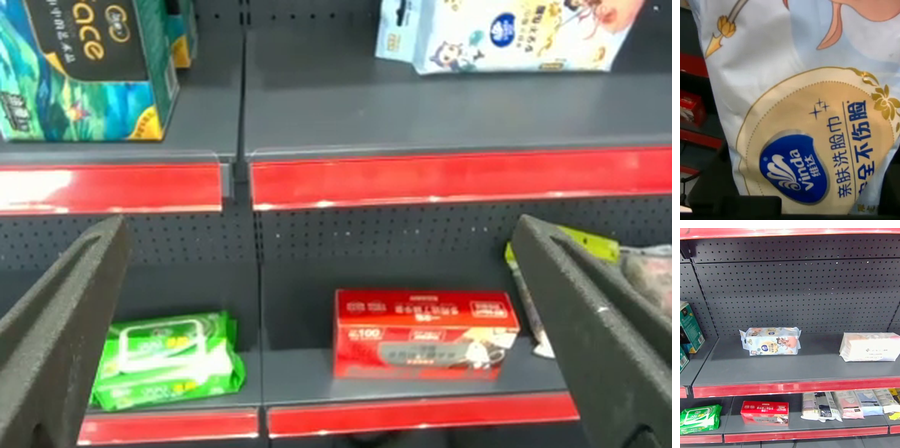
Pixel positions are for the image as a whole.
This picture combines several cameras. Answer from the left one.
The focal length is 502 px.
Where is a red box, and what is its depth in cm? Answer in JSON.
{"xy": [425, 333], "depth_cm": 65.9}
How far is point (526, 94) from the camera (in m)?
0.490
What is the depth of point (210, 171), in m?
0.417
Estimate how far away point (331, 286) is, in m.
0.877
